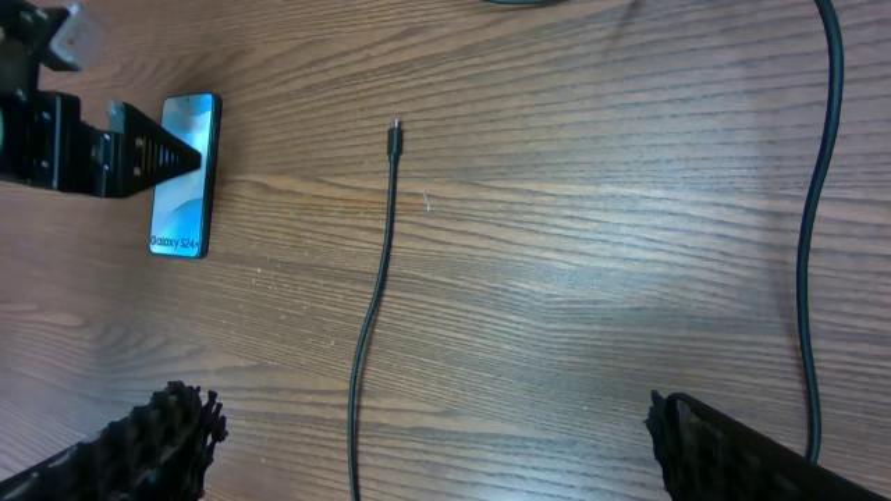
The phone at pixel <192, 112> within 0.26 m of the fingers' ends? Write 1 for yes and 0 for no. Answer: 0
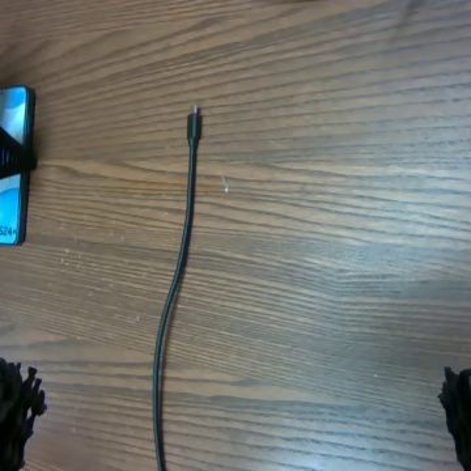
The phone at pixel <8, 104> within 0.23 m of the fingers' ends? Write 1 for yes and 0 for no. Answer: 0
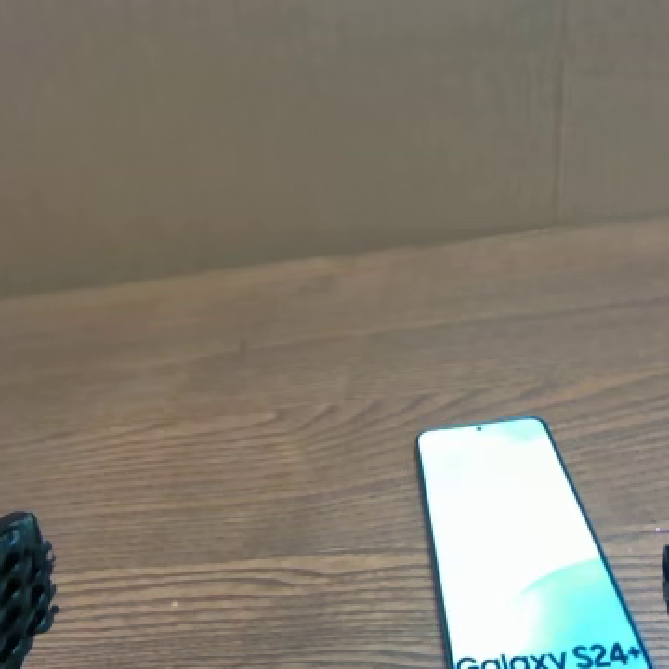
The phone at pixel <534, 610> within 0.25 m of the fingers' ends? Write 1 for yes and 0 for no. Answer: 1
